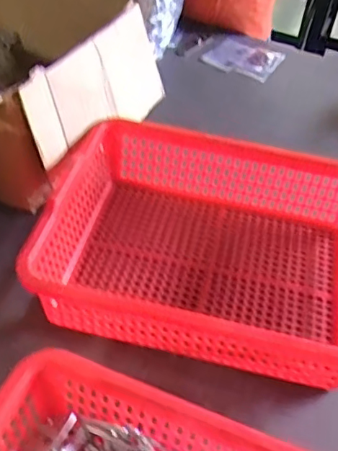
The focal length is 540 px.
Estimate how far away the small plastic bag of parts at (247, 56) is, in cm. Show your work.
Opposite edges: (205, 44), (278, 66)
Physical size ≈ 18.3 cm
Size in the image = √((278 - 205)² + (66 - 44)²) = 76 px
Depth = focal length × physical size / size in the image = 540 × 18.3 / 76 = 130.0 cm
